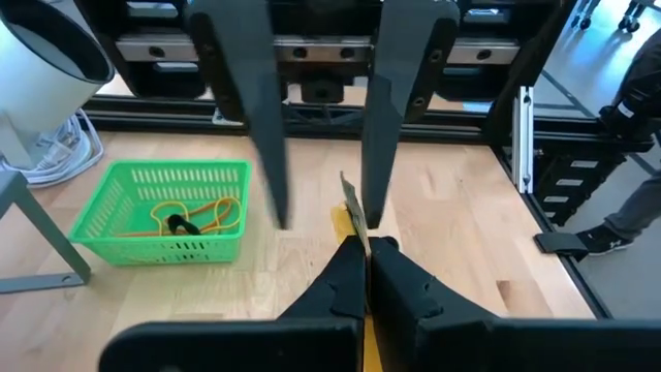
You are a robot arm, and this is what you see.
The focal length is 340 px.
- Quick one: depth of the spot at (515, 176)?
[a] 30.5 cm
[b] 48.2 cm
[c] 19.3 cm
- b
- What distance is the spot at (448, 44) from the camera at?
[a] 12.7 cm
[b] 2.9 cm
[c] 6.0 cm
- a
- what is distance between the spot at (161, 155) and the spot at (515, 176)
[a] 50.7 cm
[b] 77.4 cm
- a
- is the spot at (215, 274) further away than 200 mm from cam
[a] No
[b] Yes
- b
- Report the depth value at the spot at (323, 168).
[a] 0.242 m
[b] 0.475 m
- b
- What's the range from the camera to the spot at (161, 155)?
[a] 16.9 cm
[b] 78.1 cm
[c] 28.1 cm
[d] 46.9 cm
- d
